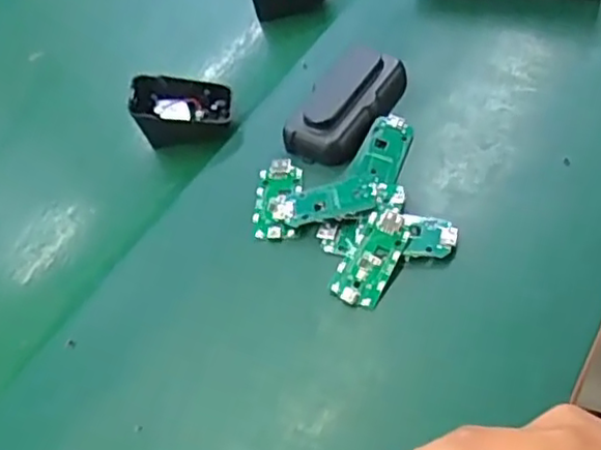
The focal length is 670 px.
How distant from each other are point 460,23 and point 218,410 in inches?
14.54

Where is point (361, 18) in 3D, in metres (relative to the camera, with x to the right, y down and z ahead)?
(0.055, -0.176, 0.589)

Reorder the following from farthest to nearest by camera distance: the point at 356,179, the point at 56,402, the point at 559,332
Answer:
1. the point at 356,179
2. the point at 56,402
3. the point at 559,332

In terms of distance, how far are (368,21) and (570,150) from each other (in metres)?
0.216

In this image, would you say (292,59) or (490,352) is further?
(292,59)

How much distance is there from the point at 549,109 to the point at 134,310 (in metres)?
0.320

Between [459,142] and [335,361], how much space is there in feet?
0.615

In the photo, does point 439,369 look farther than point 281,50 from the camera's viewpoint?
No

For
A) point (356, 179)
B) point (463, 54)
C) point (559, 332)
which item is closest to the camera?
point (559, 332)

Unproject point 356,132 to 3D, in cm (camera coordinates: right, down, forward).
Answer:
(4.3, -6.5, 48.6)

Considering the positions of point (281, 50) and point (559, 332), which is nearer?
point (559, 332)

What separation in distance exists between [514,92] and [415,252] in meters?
0.167

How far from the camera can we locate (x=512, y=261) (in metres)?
0.411

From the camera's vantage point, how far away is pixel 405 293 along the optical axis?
1.347ft

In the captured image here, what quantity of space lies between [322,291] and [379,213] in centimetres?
6.2

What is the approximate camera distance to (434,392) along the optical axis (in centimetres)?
36.8

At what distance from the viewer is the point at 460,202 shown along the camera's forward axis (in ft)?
1.447

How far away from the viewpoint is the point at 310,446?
0.367 m

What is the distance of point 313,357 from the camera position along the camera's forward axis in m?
0.401

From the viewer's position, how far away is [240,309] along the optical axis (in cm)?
42.9

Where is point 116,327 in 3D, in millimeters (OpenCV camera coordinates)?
(-107, 63, 440)

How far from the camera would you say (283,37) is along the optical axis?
1.934ft

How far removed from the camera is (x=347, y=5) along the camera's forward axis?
0.611m
